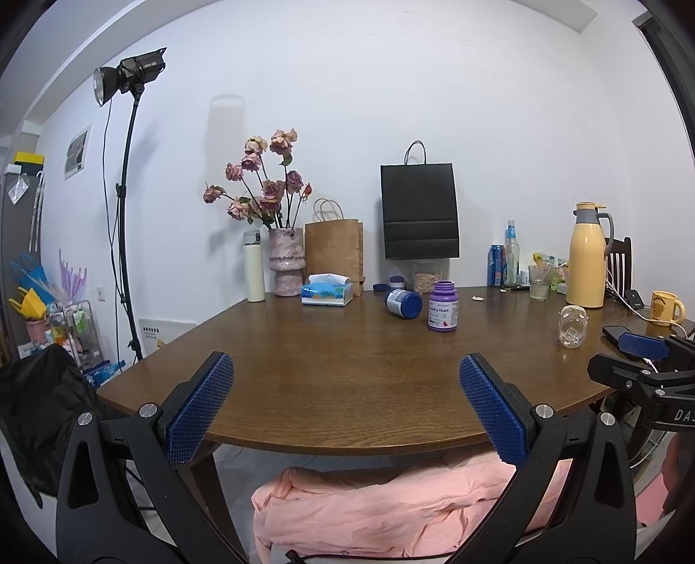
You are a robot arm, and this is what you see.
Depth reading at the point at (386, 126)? 35.3 inches, roughly.
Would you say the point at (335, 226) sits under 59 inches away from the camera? Yes.
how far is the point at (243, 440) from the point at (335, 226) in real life Somewhere around 30.2 inches.
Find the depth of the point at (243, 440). Around 8.6 inches.
